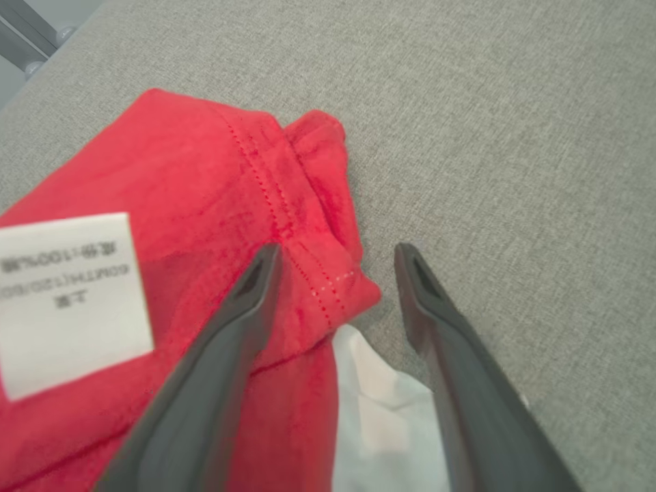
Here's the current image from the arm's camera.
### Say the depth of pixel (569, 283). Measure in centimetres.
13.5

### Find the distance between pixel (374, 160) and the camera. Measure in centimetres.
15.6

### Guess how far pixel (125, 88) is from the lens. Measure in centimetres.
19.8

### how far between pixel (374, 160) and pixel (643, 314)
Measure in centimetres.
12.9

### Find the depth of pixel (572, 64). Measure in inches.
6.2

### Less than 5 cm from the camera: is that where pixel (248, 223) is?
No.

